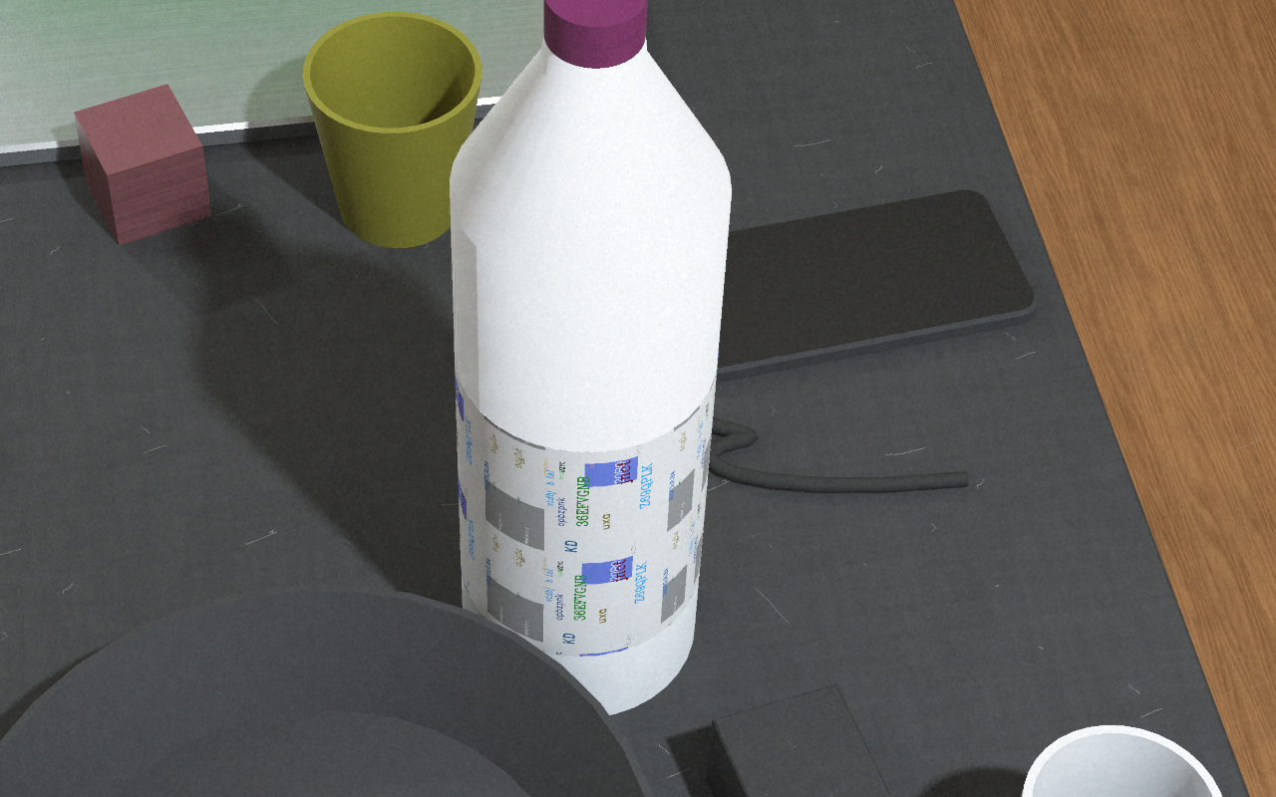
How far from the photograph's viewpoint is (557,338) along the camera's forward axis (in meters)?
0.81

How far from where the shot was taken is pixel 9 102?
114.9 centimetres

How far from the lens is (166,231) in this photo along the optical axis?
1118 millimetres

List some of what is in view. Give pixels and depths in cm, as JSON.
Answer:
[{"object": "bottle", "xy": [588, 353], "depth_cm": 81.0}, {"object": "cup", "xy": [388, 93], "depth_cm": 112.0}]

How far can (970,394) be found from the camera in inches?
42.25

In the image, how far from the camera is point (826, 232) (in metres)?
1.12

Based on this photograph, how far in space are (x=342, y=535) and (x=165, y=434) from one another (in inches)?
3.48

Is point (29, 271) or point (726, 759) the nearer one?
point (726, 759)

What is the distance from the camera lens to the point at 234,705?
95.0cm

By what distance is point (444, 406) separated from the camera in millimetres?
1059

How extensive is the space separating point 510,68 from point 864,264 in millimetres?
190

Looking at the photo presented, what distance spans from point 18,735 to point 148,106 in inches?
12.48

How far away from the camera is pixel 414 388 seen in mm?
1065

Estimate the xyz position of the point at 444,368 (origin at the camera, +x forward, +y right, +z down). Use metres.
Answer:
(1.073, -0.079, -0.012)

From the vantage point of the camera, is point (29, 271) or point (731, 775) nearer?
point (731, 775)

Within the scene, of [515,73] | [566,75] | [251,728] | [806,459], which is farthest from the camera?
[515,73]

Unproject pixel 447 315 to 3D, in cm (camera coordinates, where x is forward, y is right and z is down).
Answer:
(109.2, -8.0, -3.5)

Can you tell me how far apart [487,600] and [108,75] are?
0.36 metres
